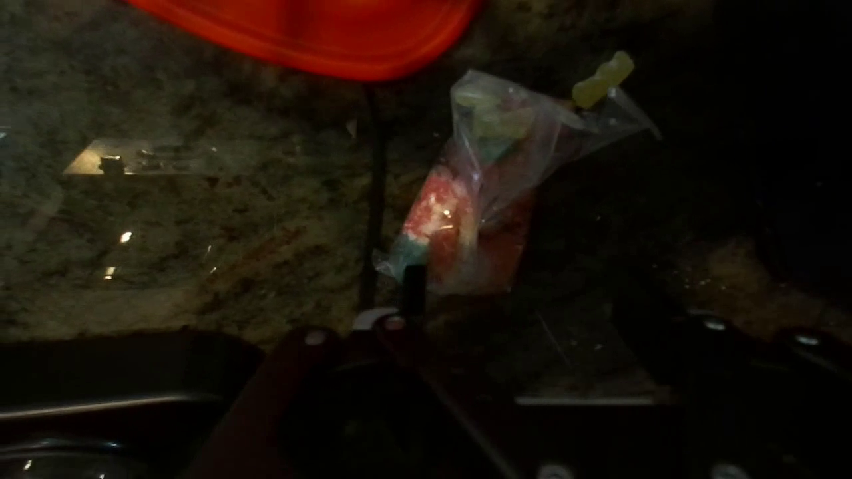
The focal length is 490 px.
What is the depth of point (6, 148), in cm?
19.0
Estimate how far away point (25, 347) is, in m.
0.234
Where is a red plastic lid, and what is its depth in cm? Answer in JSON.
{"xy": [365, 40], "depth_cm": 18.5}
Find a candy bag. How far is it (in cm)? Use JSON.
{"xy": [522, 134], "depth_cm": 20.2}
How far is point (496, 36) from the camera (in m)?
0.210
